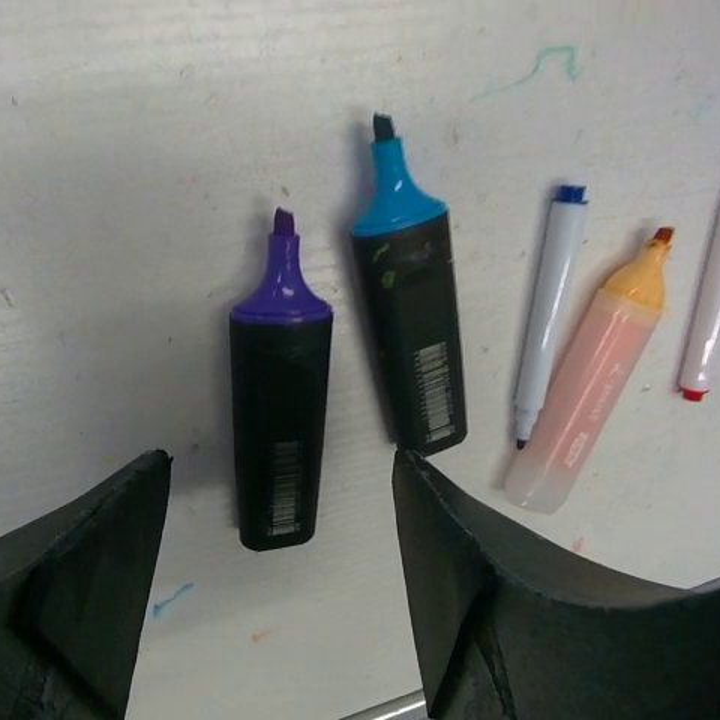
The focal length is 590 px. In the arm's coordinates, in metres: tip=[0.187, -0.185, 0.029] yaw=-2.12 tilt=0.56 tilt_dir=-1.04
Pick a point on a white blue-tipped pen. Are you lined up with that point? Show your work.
White blue-tipped pen: pixel (567, 213)
Going straight down, the gripper lands at: (273, 442)
Offset right in the picture ≈ 0.091 m
Offset up in the picture ≈ 0.058 m
Picture right, in the arm's axes = (cos(yaw), sin(yaw)) = (cos(-2.12), sin(-2.12)) = (-0.522, -0.853)
Picture up, in the arm's axes = (-sin(yaw), cos(yaw)) = (0.853, -0.522)
Move = offset right × picture right + offset up × picture up = 0.091 × (-0.522, -0.853) + 0.058 × (0.853, -0.522) = (0.002, -0.108) m
New position = tip + move = (0.187, -0.185) + (0.002, -0.108) = (0.189, -0.293) m
Length of the move = √(0.002² + (-0.108)²) = 0.108 m
Lined up (within 0.02 m)? 0.108 ≥ 0.02, so no
